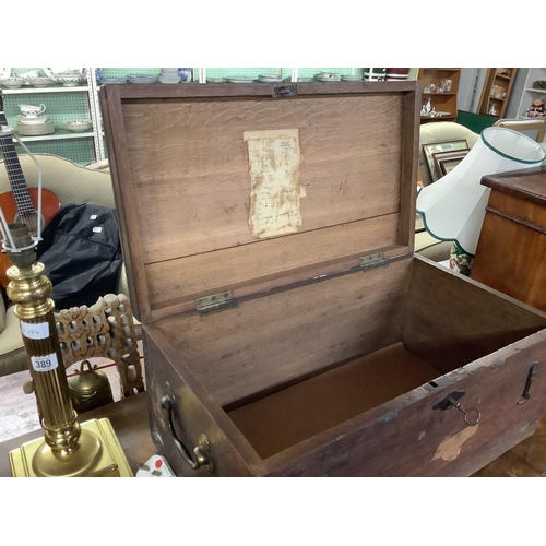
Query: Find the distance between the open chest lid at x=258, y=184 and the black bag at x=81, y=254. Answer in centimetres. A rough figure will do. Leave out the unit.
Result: 134
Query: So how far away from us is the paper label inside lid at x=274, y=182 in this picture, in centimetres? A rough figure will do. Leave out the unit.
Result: 163
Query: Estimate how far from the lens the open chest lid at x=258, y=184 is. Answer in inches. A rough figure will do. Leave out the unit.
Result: 63
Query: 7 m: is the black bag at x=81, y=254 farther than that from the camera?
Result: no
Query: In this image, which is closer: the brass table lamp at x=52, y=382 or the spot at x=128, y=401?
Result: brass table lamp at x=52, y=382
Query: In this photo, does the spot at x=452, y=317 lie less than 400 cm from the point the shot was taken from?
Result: yes
